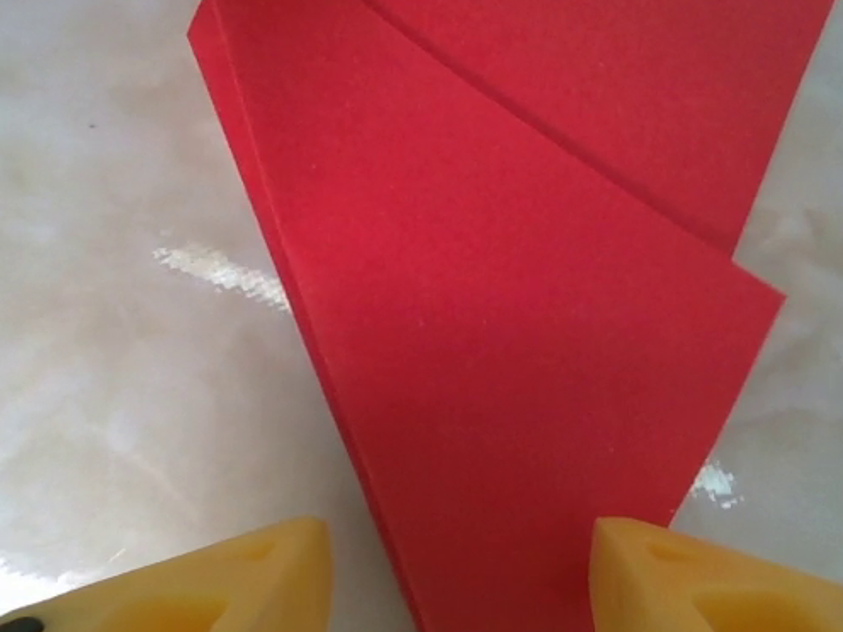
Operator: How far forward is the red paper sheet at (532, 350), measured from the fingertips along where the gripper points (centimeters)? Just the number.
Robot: 2.2
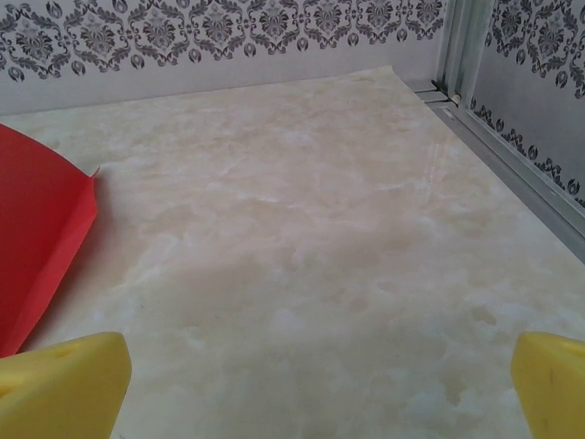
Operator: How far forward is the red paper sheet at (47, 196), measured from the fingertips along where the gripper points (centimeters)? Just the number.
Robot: 17.5
